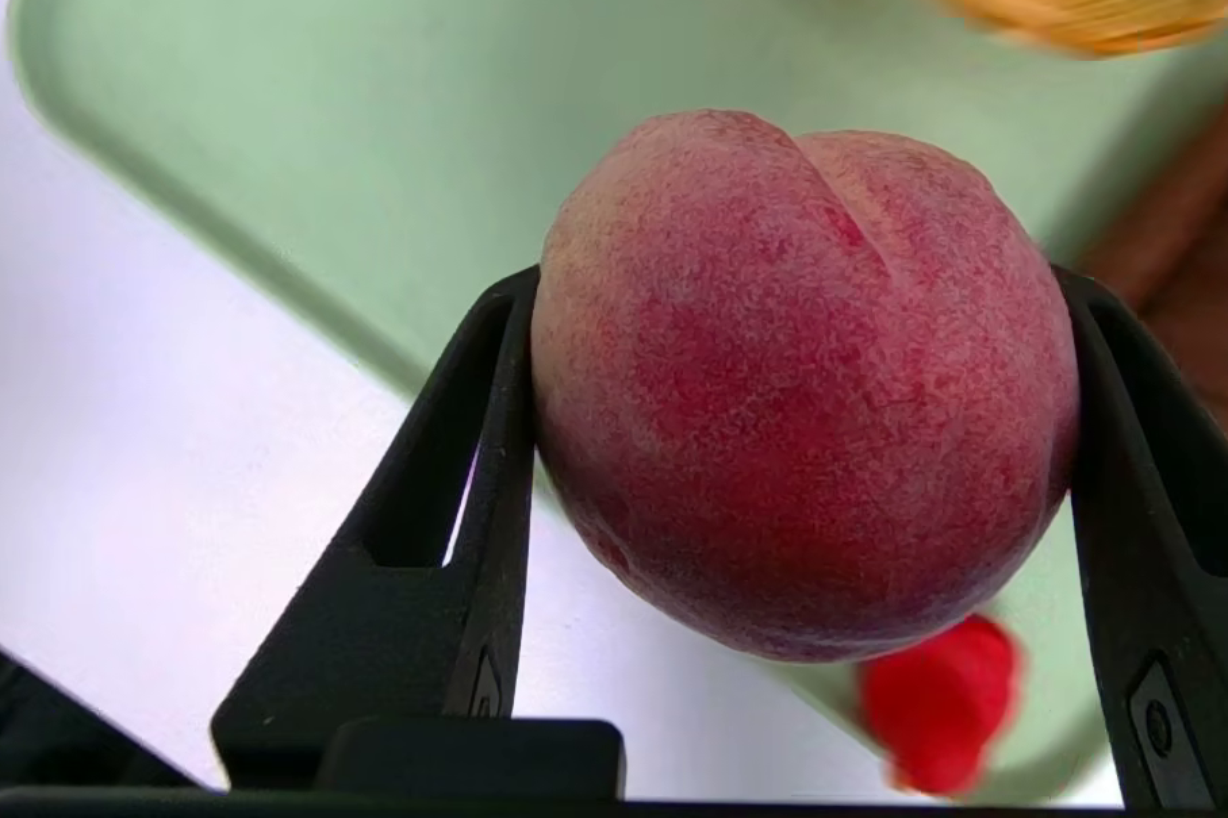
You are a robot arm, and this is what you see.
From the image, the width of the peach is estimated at 6cm.
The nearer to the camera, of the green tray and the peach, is the peach.
